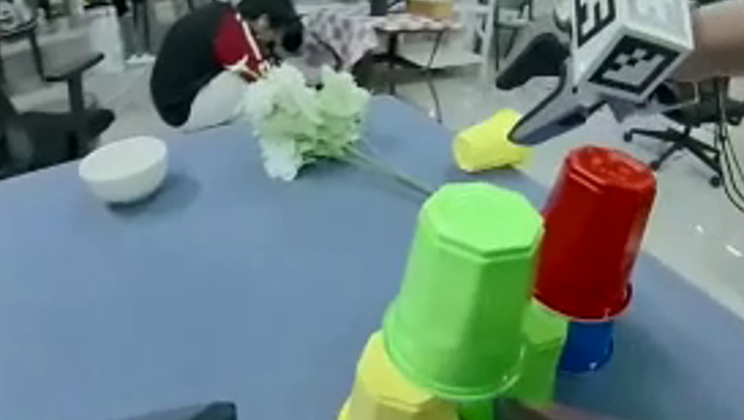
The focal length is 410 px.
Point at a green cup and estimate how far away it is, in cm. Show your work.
Pixel: (451, 325)
Endpoints: (405, 282), (526, 302)
Apparent size = √((526 - 405)² + (302 - 282)²) = 123 px
Physical size ≈ 5.0 cm
Distance = focal length × physical size / apparent size = 410 × 5.0 / 123 = 16.7 cm
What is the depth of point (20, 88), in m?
2.631
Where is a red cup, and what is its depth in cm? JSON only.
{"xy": [598, 211], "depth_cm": 18.9}
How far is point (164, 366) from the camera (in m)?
0.269
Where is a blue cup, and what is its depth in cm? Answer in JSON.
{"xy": [590, 342], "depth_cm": 25.0}
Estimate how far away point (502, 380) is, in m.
0.174
